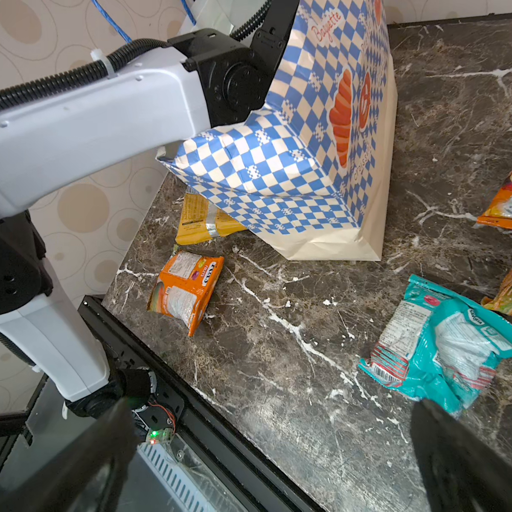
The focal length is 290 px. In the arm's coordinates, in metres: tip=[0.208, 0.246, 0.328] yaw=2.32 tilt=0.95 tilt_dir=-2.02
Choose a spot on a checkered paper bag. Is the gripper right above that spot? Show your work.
Checkered paper bag: at (288, 169)
Spot straight below the gripper: (390, 394)
Error right in the image ≈ -0.031 m
Error up in the image ≈ 0.164 m
Image right, in the arm's axes = (cos(yaw), sin(yaw)) = (cos(2.32), sin(2.32)) = (-0.681, 0.732)
Image up, in the arm's axes = (-sin(yaw), cos(yaw)) = (-0.732, -0.681)
Move = error right × image right + error up × image up = -0.031 × (-0.681, 0.732) + 0.164 × (-0.732, -0.681) = (-0.099, -0.134) m
Goal = tip + move = (0.208, 0.246) + (-0.099, -0.134) = (0.109, 0.112) m
Distance to move = √((-0.099)² + (-0.134)²) = 0.167 m
Lined up (within 0.02 m)? 0.167 ≥ 0.02, so no
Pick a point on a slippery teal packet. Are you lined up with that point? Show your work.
Slippery teal packet: at (458, 349)
Spot straight below the gripper: (390, 394)
Error right in the image ≈ 0.080 m
Error up in the image ≈ 0.044 m
Image right, in the arm's axes = (cos(yaw), sin(yaw)) = (cos(2.32), sin(2.32)) = (-0.681, 0.732)
Image up, in the arm's axes = (-sin(yaw), cos(yaw)) = (-0.732, -0.681)
Move = error right × image right + error up × image up = 0.080 × (-0.681, 0.732) + 0.044 × (-0.732, -0.681) = (-0.087, 0.029) m
Goal = tip + move = (0.208, 0.246) + (-0.087, 0.029) = (0.121, 0.275) m
Distance to move = √((-0.087)² + 0.029²) = 0.092 m
Lined up (within 0.02 m)? 0.092 ≥ 0.02, so no
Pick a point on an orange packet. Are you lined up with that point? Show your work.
Orange packet: at (185, 283)
Spot straight below the gripper: (390, 394)
Error right in the image ≈ -0.315 m
Error up in the image ≈ 0.161 m
Image right, in the arm's axes = (cos(yaw), sin(yaw)) = (cos(2.32), sin(2.32)) = (-0.681, 0.732)
Image up, in the arm's axes = (-sin(yaw), cos(yaw)) = (-0.732, -0.681)
Move = error right × image right + error up × image up = -0.315 × (-0.681, 0.732) + 0.161 × (-0.732, -0.681) = (0.097, -0.340) m
Goal = tip + move = (0.208, 0.246) + (0.097, -0.340) = (0.305, -0.094) m
Distance to move = √(0.097² + (-0.340)²) = 0.354 m
Lined up (within 0.02 m)? 0.354 ≥ 0.02, so no
